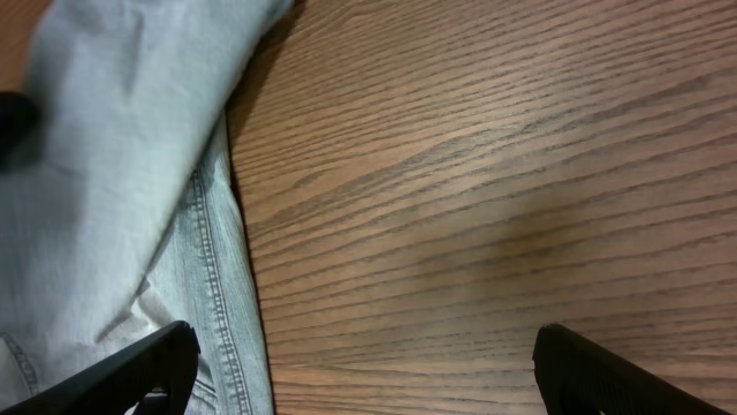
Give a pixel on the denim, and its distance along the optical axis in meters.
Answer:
(115, 137), 0.259 meters

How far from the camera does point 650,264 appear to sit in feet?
0.558

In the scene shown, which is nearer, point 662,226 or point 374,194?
point 662,226

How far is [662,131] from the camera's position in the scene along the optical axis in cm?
16.6

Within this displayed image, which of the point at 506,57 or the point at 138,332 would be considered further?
the point at 138,332

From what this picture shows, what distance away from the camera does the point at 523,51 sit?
18.4 centimetres

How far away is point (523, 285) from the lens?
0.190 m

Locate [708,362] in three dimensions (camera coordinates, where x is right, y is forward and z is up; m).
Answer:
(0.152, 0.164, -0.069)

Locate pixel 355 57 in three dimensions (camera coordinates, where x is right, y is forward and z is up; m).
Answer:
(-0.006, 0.216, 0.086)

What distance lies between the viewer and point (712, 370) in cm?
16.4

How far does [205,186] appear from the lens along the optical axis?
251mm

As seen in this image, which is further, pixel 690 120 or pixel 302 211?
pixel 302 211

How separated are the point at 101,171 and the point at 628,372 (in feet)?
1.030

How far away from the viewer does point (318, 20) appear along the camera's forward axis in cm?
22.3

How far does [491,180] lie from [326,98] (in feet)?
0.349

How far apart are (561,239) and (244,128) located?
0.653 feet

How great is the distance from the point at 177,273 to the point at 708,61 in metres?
0.318

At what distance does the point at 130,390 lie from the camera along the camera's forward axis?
0.069m
